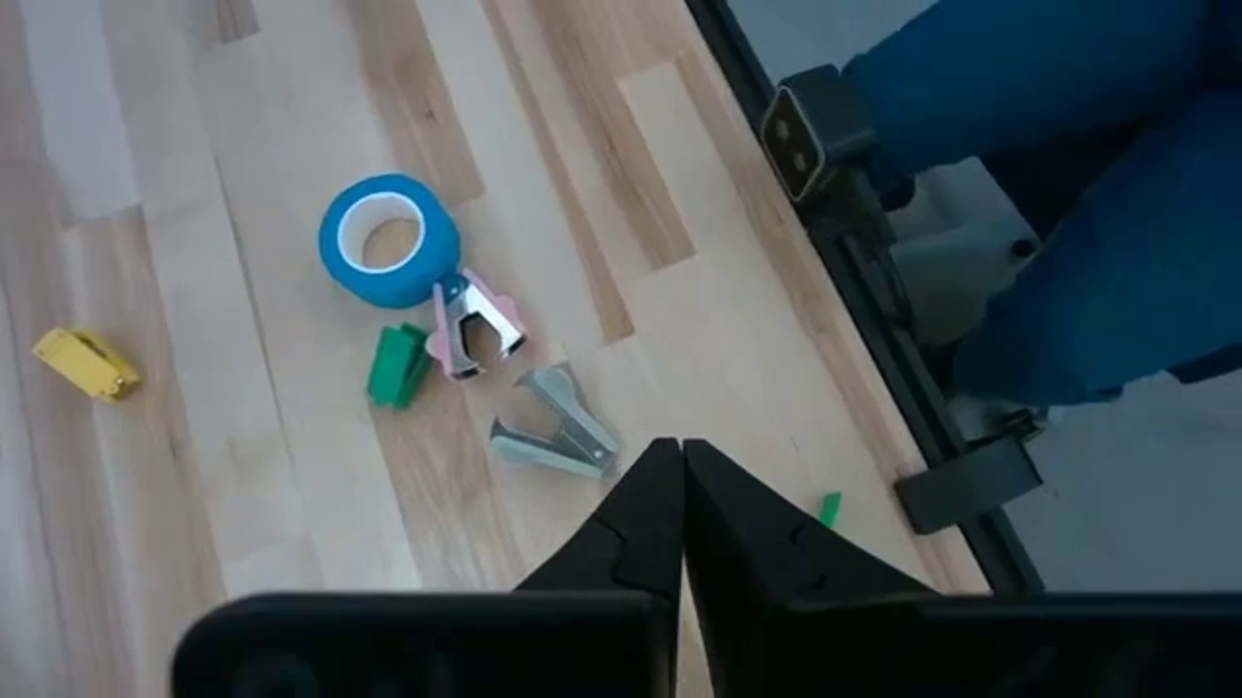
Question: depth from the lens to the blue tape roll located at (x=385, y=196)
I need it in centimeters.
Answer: 30.5 centimeters.

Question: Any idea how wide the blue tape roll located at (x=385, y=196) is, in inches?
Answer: 2.5 inches.

